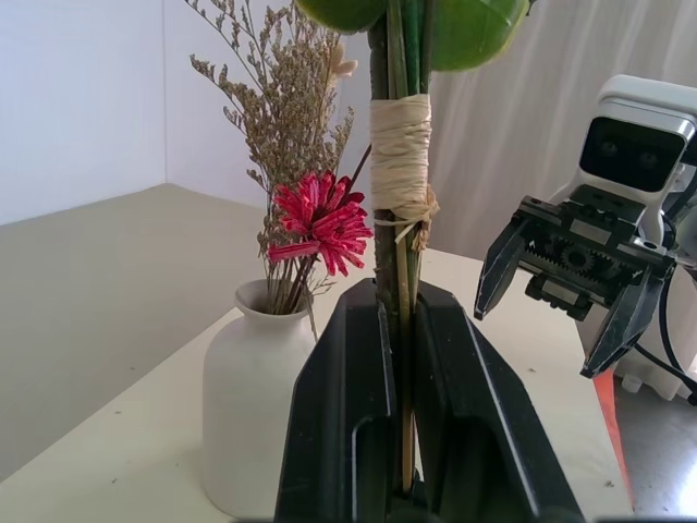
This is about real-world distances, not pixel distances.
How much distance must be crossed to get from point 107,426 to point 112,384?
1.96 inches

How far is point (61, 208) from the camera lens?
2.150ft

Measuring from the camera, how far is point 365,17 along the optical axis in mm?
78

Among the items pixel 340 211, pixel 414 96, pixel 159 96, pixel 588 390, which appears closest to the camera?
pixel 414 96

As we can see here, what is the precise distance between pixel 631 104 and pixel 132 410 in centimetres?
37.1

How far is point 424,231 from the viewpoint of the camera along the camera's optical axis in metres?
0.081

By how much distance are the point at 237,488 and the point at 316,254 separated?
0.146 metres

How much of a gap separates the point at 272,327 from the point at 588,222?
0.169 meters

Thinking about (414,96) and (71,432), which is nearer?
(414,96)

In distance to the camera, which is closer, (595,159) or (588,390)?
(595,159)

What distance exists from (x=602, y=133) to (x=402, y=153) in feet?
0.540

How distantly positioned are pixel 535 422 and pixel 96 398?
1.190ft

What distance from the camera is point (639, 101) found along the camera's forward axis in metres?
0.187

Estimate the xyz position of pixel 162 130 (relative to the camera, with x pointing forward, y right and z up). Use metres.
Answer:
(0.806, -0.348, 0.252)

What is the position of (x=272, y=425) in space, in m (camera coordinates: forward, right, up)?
(0.231, -0.040, -0.087)

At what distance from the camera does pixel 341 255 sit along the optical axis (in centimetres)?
20.9

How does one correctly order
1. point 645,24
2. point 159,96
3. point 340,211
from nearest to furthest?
point 340,211
point 159,96
point 645,24

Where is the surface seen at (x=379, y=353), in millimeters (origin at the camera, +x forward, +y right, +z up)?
(69, 5, -15)

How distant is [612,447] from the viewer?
355 mm

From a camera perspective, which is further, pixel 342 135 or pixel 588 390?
pixel 588 390

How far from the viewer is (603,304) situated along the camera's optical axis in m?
0.215

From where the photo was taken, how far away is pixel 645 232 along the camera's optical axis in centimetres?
21.0

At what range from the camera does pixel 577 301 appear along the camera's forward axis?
0.224m
